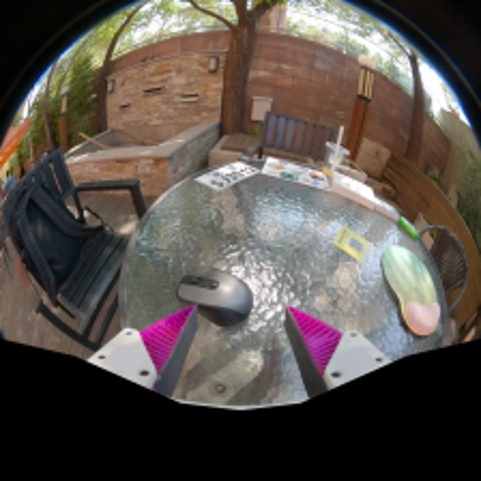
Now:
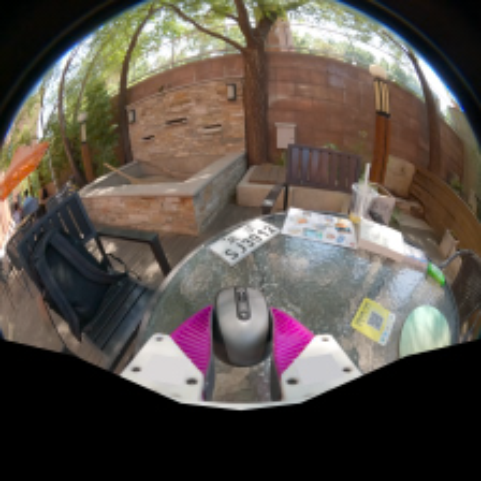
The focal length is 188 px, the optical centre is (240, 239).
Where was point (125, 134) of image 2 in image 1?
[102, 103]
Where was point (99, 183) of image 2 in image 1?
[73, 153]
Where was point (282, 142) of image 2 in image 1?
[257, 115]
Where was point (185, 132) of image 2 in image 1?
[162, 100]
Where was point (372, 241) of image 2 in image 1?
[344, 187]
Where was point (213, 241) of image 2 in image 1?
[198, 175]
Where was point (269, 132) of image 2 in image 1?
[245, 104]
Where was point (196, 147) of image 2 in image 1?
[171, 115]
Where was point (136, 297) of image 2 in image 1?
[112, 248]
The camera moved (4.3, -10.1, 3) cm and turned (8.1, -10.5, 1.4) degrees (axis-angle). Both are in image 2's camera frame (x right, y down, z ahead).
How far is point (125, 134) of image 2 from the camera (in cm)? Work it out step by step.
In image 1: (102, 103)
Lens distortion: too large to triangulate
Depth by eye ≈ 310.0 cm
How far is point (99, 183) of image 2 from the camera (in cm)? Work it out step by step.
In image 1: (73, 153)
Lens distortion: too large to triangulate
Depth by eye ≈ 251.2 cm
